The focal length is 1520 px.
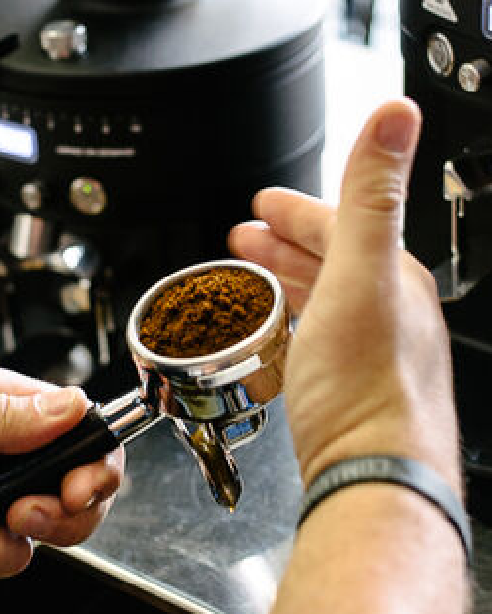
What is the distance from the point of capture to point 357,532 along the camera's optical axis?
671 mm

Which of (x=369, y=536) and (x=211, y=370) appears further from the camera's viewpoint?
(x=211, y=370)

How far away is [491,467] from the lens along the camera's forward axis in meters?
1.12

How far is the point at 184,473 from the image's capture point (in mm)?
1207

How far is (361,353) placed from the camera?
74 cm

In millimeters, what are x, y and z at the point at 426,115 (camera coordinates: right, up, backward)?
(131, 140, -1116)

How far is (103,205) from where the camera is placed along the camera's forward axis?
115 cm

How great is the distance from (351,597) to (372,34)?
333cm

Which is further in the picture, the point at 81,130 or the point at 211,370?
the point at 81,130

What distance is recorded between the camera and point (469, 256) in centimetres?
111

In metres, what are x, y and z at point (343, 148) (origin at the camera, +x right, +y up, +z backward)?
(0.10, 0.17, -1.59)

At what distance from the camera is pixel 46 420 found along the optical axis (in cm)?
91

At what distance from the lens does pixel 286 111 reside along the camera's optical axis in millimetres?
1182

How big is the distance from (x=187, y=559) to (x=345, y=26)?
297cm

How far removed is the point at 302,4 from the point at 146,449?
38 cm

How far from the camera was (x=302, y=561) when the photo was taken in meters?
0.68

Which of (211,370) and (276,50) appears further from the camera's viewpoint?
(276,50)

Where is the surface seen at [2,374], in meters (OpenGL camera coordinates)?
(-0.16, -0.04, -1.00)

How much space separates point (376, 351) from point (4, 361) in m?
0.61

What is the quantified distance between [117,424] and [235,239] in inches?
5.4

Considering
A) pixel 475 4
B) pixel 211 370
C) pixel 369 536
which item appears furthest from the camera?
pixel 475 4

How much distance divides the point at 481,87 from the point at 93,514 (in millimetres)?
381

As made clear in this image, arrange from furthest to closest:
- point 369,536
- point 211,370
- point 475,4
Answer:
point 475,4 → point 211,370 → point 369,536
